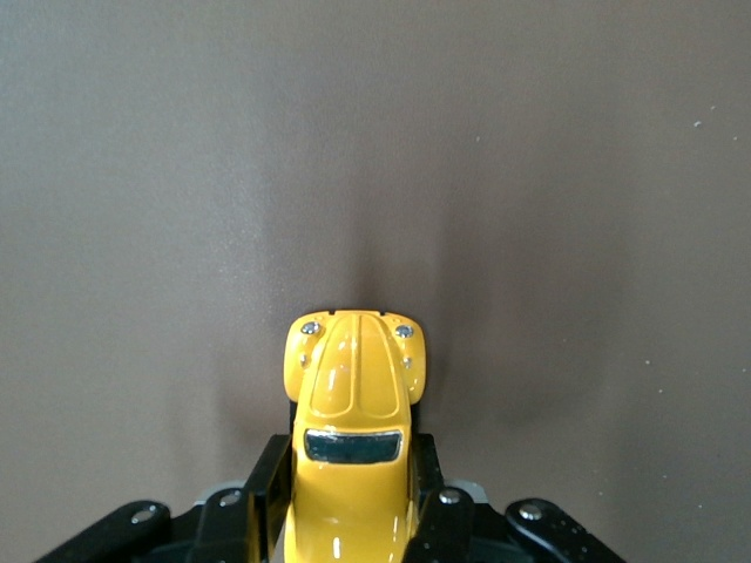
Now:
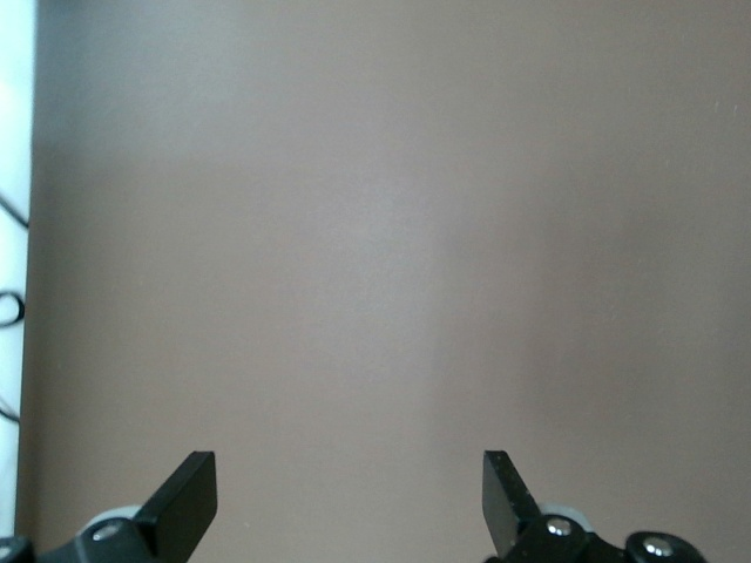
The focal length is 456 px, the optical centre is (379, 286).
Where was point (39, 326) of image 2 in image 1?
out of view
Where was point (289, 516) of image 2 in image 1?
out of view
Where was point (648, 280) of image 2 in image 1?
[663, 406]
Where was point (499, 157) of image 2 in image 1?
[293, 126]
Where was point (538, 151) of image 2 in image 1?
[392, 107]
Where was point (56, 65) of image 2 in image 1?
out of view
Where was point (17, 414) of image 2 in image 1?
out of view
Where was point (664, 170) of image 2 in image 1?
[688, 147]
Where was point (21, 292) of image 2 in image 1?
out of view
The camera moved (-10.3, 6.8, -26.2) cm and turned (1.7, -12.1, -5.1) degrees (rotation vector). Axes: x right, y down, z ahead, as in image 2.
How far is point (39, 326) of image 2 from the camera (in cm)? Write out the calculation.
Same point in image 1: out of view, so can't triangulate
Estimated depth ~ 51.5 cm
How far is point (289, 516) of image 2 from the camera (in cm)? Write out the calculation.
Same point in image 1: out of view, so can't triangulate
Estimated depth ~ 48.1 cm
